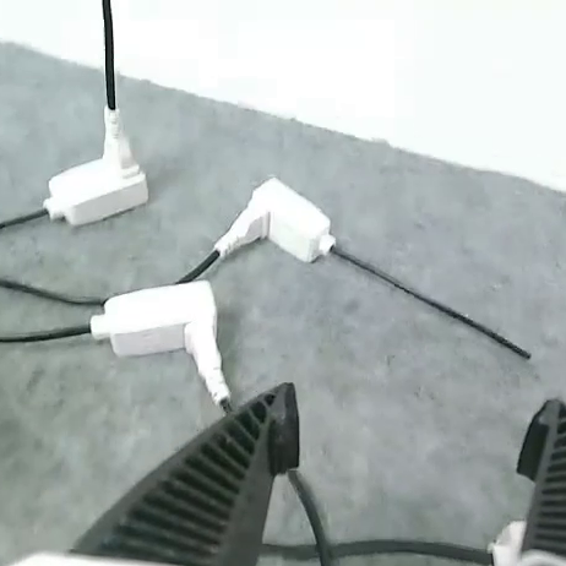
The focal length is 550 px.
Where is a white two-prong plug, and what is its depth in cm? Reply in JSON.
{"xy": [105, 186], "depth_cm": 32.0}
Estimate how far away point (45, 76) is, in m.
0.41
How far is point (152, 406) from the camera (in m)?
0.25
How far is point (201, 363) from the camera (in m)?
0.26
